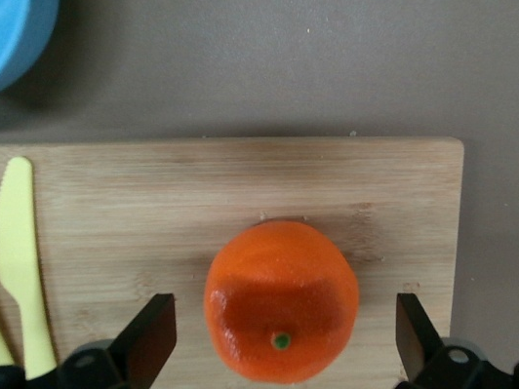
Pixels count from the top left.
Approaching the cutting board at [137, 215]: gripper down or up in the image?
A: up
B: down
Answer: A
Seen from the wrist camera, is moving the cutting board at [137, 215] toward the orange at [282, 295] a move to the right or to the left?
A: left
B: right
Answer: B
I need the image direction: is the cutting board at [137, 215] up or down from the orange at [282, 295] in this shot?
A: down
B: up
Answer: B
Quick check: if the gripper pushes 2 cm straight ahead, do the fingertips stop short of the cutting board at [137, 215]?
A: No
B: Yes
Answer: B
